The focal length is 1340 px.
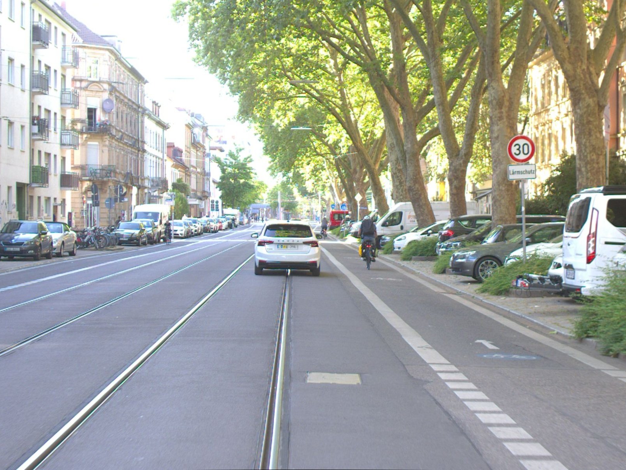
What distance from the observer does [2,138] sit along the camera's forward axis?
218 ft

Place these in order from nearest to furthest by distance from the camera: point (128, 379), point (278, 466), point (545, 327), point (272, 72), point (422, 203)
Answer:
point (278, 466) < point (128, 379) < point (545, 327) < point (422, 203) < point (272, 72)

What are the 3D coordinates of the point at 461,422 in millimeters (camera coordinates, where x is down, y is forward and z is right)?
(1412, 10189, 1129)

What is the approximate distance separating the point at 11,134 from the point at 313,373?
193 feet

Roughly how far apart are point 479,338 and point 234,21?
47.0m

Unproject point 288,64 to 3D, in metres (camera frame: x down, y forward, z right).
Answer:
(-8.99, 70.94, -1.32)

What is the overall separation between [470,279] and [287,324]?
1548 centimetres

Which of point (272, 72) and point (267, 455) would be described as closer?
point (267, 455)

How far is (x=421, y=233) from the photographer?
5622 centimetres

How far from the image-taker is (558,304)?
933 inches

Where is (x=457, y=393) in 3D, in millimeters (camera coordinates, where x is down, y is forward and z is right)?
(1384, 11840, 1270)

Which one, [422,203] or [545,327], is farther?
[422,203]

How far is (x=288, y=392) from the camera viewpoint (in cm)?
1179

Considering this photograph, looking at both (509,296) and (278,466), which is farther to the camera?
(509,296)

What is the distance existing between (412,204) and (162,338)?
52.2 meters

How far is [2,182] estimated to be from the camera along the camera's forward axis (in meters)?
66.9

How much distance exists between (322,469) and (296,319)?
36.5ft

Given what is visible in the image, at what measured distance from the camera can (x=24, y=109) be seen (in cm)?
7203

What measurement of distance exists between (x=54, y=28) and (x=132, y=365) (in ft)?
217

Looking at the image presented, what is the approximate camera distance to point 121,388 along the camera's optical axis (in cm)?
1172

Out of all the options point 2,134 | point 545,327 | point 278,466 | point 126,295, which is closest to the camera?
point 278,466

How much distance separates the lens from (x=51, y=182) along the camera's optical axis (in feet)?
253

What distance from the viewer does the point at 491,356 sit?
1514cm
